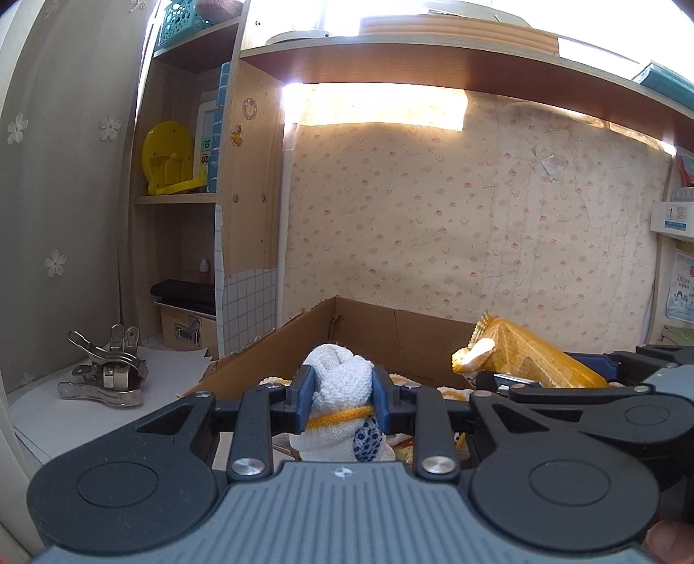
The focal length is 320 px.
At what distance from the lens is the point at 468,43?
22.6 cm

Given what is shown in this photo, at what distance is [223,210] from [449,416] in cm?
35.6

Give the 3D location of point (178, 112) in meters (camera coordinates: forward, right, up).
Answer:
(0.454, -0.292, 0.323)

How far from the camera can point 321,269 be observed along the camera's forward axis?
0.48 m

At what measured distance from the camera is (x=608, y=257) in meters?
0.33

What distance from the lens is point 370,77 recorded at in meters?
0.36

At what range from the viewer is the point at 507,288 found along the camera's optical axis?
0.40 metres

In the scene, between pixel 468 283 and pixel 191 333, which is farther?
pixel 191 333

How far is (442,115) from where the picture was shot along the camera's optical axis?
1.207 feet

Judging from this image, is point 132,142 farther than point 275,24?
Yes

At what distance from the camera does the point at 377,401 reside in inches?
4.70

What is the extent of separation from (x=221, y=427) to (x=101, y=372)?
0.38m

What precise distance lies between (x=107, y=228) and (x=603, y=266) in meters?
0.70

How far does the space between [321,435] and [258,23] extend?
0.48 meters

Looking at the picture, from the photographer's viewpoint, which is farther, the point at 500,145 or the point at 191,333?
the point at 191,333

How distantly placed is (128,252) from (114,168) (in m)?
0.16

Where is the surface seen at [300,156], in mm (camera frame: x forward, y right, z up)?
(451, -63, 205)

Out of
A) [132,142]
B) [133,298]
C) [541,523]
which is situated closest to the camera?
[541,523]

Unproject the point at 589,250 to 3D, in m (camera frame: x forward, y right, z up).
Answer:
(0.339, 0.332, 0.059)

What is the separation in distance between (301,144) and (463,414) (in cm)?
45.3

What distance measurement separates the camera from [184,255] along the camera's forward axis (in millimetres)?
550

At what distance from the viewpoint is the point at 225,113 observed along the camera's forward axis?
333mm

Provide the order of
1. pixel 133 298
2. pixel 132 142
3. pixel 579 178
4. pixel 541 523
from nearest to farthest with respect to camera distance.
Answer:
1. pixel 541 523
2. pixel 579 178
3. pixel 132 142
4. pixel 133 298
